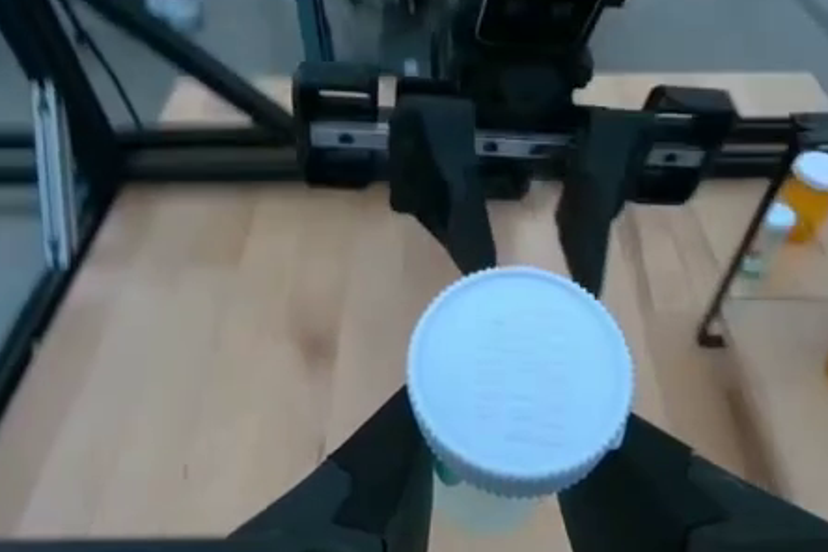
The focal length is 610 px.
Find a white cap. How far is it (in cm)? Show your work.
Position in the image: (517, 347)
Edge pixels: (468, 276), (572, 484)
Apparent size = sqrt((572 - 468)^2 + (484 - 276)^2) = 233 px
Physical size: about 2.8 cm
Depth = focal length * physical size / apparent size = 610 * 2.8 / 233 = 7.3 cm
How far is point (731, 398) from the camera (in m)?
0.42
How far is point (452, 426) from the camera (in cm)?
6.8
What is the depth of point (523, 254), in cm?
51.6
